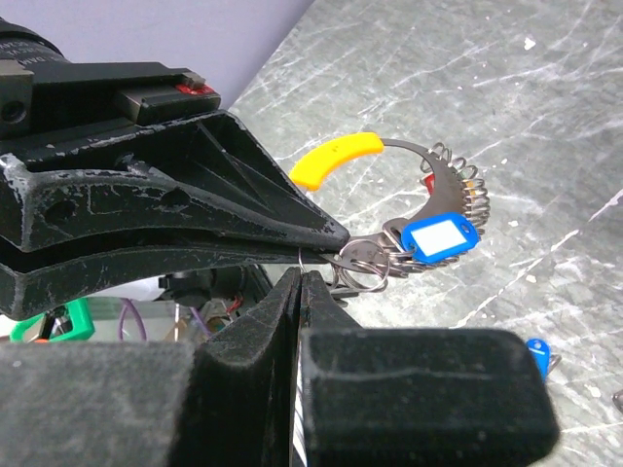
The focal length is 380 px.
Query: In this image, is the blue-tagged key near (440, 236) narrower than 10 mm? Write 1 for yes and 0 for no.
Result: 0
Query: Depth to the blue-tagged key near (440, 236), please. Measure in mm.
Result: 183 mm.
